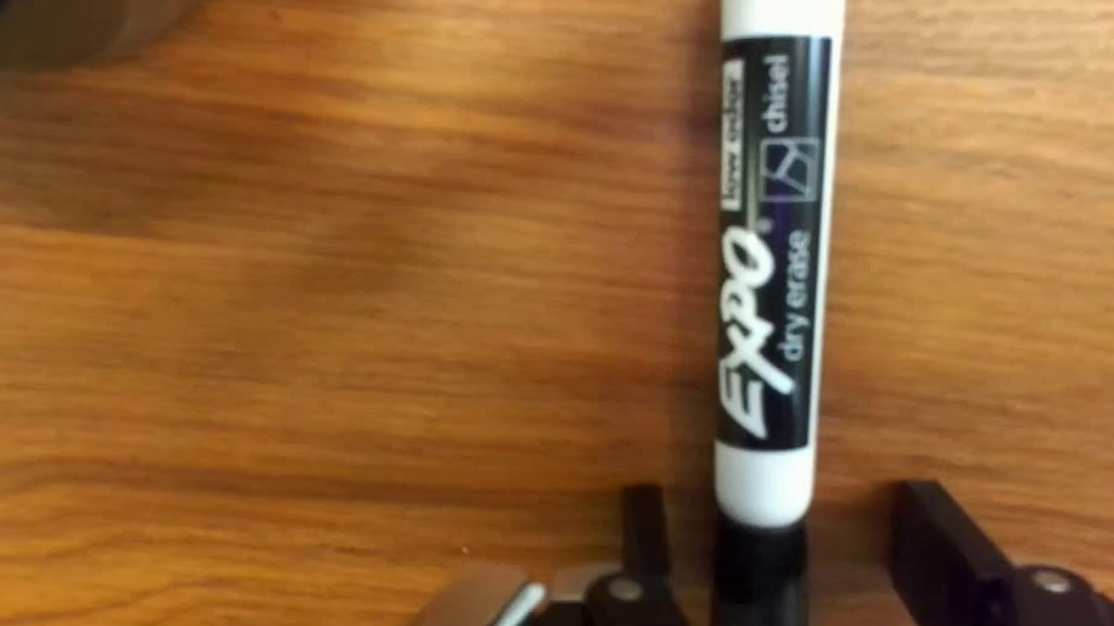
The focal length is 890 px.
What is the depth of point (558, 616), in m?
0.13
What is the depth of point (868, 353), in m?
0.17
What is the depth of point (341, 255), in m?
0.16
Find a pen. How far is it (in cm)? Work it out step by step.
Location: (779, 373)
Edge pixels: (718, 329), (820, 330)
Span in pixels = √((820 − 718)² + (330 − 329)²) = 102 px
Actual span ≈ 1.8 cm
Depth = focal length × actual span ÷ span in pixels = 890 × 1.8 ÷ 102 = 15.7 cm
